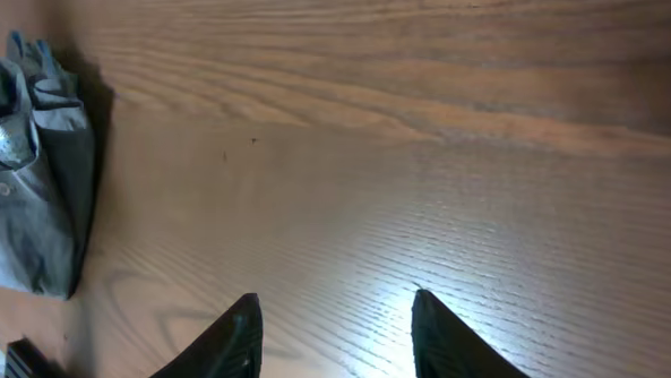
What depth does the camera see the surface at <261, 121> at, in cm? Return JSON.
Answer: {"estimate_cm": 31.3}
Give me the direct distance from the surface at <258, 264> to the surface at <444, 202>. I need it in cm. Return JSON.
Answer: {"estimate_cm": 16.7}
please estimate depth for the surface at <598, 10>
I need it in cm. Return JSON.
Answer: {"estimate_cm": 18.8}
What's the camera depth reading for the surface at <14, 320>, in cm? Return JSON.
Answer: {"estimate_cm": 61.2}
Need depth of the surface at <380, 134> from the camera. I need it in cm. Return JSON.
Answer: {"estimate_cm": 25.4}
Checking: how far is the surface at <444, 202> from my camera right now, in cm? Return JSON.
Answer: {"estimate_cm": 23.0}
